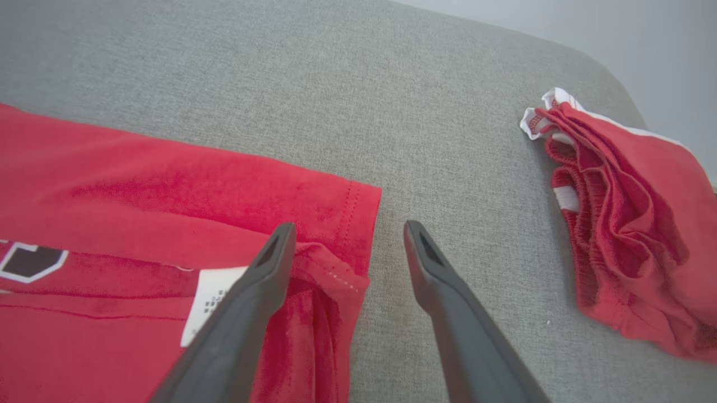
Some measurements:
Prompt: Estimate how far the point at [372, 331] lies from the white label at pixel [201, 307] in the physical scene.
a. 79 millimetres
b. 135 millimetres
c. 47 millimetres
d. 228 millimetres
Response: a.

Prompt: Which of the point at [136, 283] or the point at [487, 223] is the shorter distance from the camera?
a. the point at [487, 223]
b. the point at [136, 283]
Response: b.

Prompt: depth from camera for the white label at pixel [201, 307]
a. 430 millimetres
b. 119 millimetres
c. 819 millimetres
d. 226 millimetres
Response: b.

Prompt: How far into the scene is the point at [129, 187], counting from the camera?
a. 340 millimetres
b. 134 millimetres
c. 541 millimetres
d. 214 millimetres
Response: b.

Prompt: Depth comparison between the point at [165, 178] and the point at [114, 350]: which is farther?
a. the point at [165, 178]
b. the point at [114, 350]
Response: a.

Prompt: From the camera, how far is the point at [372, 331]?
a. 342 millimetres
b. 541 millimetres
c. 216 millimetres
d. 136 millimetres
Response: d.

